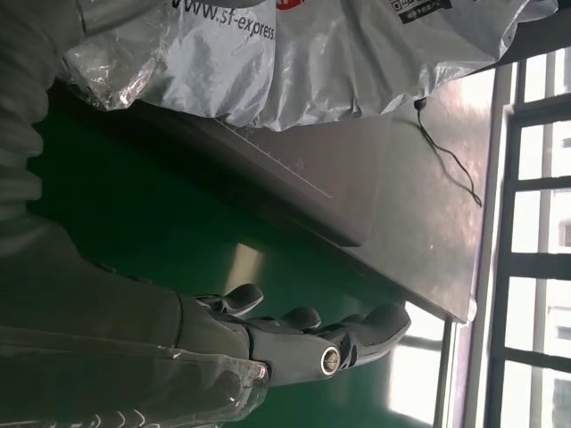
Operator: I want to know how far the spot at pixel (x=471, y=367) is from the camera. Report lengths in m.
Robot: Maybe 1.743 m.
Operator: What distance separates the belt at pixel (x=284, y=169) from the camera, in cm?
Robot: Its depth is about 26.1 cm.
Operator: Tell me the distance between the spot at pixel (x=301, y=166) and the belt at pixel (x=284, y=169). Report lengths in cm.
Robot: Approximately 1.8 cm.
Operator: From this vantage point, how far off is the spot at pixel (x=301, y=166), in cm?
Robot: It's roughly 27.3 cm from the lens.
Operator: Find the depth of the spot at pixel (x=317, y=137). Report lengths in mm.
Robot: Close to 286 mm.
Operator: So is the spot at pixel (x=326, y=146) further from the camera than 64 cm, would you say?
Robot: No.
